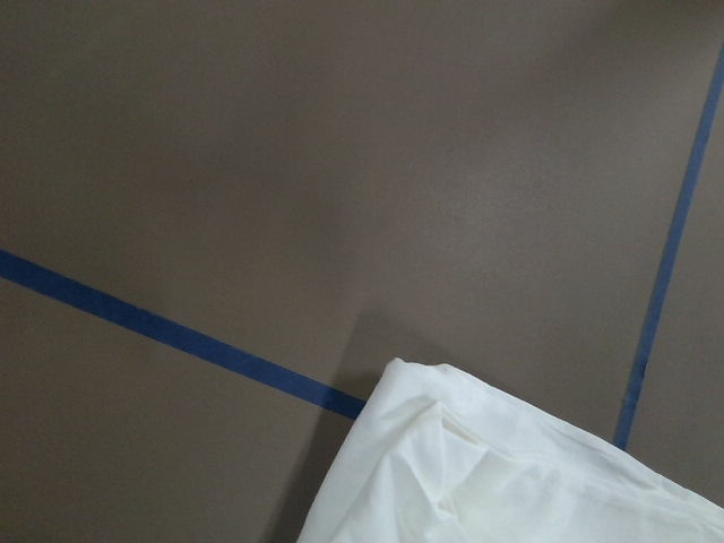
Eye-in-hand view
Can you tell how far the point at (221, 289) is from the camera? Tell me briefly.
Somewhere near 23.2 centimeters.
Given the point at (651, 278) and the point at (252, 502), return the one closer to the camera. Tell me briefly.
The nearer one is the point at (252, 502).
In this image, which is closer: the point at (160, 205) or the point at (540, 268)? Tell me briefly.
The nearer one is the point at (160, 205).
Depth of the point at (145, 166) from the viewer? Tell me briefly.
Around 22.8 centimeters.
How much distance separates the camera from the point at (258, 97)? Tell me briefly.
Approximately 24.6 centimeters.
